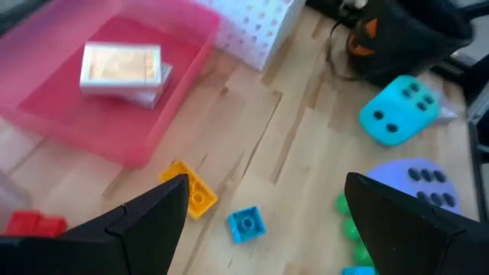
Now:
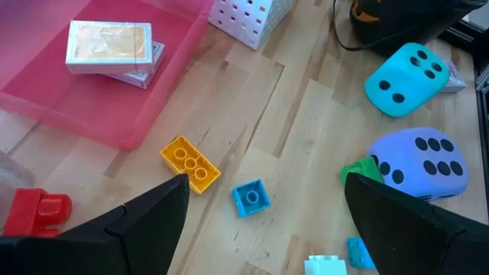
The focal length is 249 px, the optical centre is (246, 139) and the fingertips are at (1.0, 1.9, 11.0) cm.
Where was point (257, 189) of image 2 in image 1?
[252, 216]
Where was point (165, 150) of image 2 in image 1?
[164, 173]
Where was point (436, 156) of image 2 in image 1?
[429, 187]
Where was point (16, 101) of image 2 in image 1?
[27, 118]
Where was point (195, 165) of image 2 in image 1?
[193, 190]
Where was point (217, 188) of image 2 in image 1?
[213, 213]
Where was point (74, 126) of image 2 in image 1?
[82, 142]
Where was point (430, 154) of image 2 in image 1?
[423, 185]
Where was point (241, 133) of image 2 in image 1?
[238, 158]
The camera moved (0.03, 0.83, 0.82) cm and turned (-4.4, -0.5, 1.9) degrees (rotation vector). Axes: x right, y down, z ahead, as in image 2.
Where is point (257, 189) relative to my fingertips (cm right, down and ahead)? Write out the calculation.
In image 1: (252, 216)
Lens distortion: small
Corrected for the turn = (252, 216) rotated by (4.4, 0.5, -1.9) degrees = (256, 195)
Parallax in y = 195 − 189 = 6 px, too small to triangulate
Estimated depth ≈ 28.2 cm
Right of the camera = (x − centre x) × depth / focal length = (257 − 246) × 28.2 / 249 = 1.2 cm
Down from the camera = (y − centre y) × depth / focal length = (189 − 139) × 28.2 / 249 = 5.7 cm
From the fingertips = (right, down, depth) − fingertips = (1.2, 5.7, 28.2) − (1.0, 1.9, 11.0) = (0.2, 3.8, 17.2) cm
If I closed now, would that point be between the fingertips? no
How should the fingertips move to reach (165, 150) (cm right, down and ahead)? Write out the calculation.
In image 1: (164, 173)
Lens distortion: small
Corrected for the turn = (164, 173) rotated by (4.4, 0.5, -1.9) degrees = (168, 156)
Parallax in y = 156 − 150 = 6 px, too small to triangulate
Estimated depth ≈ 27.2 cm
Right of the camera = (x − centre x) × depth / focal length = (165 − 246) × 27.2 / 249 = -8.8 cm
Down from the camera = (y − centre y) × depth / focal length = (150 − 139) × 27.2 / 249 = 1.2 cm
From the fingertips = (right, down, depth) − fingertips = (-8.8, 1.2, 27.2) − (1.0, 1.9, 11.0) = (-9.8, -0.7, 16.2) cm
If I closed now, would that point be between the fingertips? no
